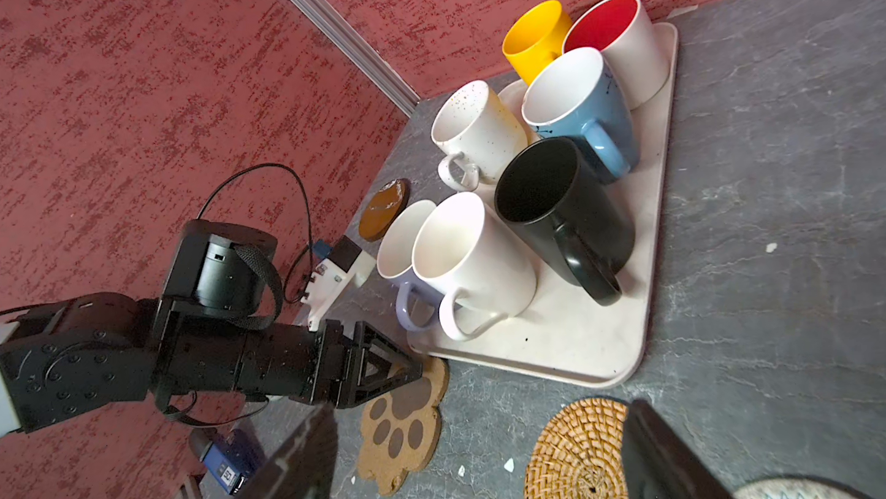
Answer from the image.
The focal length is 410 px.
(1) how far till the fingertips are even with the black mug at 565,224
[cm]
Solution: about 19.5cm
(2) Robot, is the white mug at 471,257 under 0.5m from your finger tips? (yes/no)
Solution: yes
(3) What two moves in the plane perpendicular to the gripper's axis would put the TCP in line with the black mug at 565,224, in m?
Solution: 0.069m right, 0.066m down
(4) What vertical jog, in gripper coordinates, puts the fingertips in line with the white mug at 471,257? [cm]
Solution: 10.0cm down
